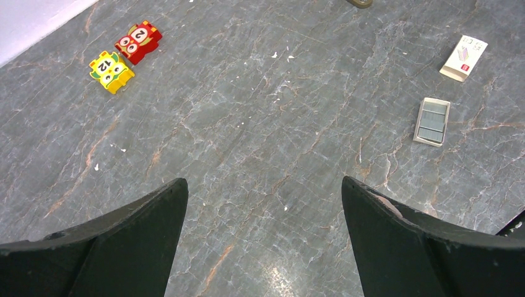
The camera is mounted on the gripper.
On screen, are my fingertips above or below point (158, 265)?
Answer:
above
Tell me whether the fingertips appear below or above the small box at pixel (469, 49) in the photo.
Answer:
below
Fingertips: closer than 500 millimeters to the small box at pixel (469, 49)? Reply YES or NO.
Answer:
YES
